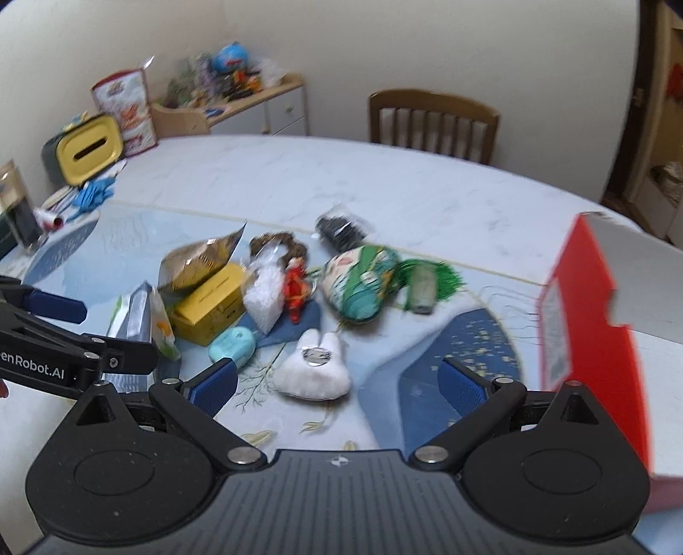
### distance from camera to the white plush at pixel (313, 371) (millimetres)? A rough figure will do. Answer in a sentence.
I'd estimate 205 millimetres.

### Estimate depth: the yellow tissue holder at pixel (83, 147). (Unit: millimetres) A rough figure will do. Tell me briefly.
Roughly 507 millimetres.

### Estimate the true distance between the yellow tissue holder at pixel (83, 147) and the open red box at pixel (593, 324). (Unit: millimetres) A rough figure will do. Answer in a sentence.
That's roughly 894 millimetres.

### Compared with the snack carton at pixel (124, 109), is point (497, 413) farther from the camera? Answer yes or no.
no

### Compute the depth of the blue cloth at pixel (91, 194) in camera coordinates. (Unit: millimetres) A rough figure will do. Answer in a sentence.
That's 453 millimetres.

